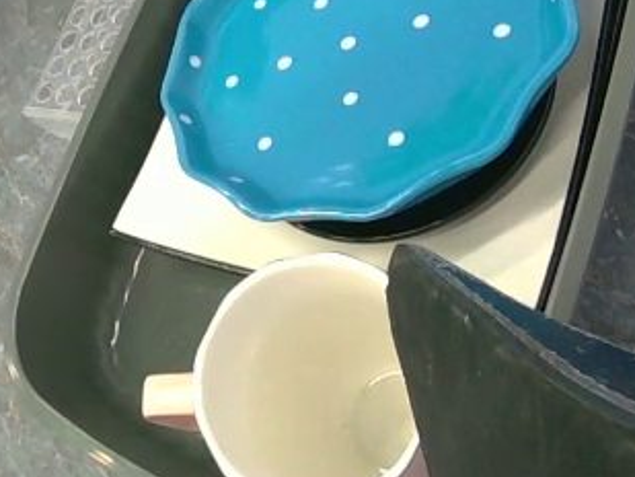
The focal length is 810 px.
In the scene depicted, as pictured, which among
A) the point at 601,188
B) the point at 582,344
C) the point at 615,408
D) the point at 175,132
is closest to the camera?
the point at 615,408

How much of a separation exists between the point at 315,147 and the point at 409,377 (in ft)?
0.752

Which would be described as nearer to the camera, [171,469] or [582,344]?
[582,344]

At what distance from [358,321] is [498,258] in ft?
0.226

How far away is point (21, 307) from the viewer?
1.286 feet

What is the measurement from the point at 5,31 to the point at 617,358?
1.873ft

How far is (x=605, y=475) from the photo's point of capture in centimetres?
8.3

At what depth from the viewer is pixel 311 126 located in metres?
0.369

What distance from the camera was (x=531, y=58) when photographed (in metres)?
0.334

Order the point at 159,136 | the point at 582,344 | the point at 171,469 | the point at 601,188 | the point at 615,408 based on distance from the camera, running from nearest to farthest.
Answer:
the point at 615,408
the point at 582,344
the point at 601,188
the point at 171,469
the point at 159,136

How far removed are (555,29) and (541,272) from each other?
0.095 m

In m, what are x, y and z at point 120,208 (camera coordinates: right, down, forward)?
(-0.109, -0.016, 0.434)

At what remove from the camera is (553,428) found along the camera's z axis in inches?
3.65

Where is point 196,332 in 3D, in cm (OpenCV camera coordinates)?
(-6.3, 4.8, 41.6)

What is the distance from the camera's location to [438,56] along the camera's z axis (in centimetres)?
35.6

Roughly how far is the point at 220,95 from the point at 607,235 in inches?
7.32

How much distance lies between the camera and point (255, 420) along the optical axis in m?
0.294

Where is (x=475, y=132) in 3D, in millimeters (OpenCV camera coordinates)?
(62, -43, 331)

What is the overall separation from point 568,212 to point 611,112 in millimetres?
43

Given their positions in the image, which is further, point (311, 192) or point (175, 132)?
point (175, 132)

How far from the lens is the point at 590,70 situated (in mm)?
352

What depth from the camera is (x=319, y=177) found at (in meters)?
0.355

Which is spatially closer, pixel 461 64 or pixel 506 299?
pixel 506 299
